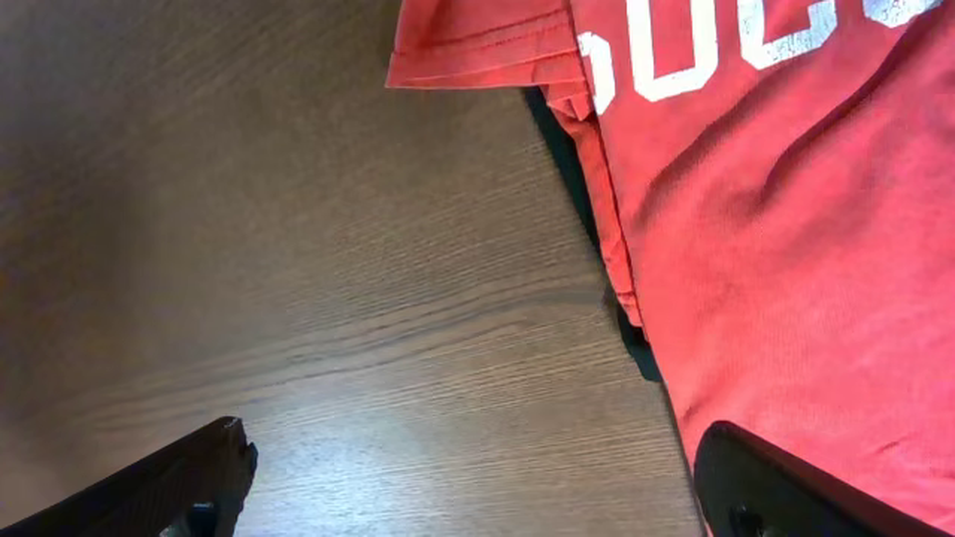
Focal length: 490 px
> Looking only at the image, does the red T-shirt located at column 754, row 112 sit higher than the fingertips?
yes
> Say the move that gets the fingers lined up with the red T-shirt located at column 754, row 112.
right: 9.6 cm; up: 5.1 cm
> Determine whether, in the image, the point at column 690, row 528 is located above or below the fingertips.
below
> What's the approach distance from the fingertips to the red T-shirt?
10.2 cm
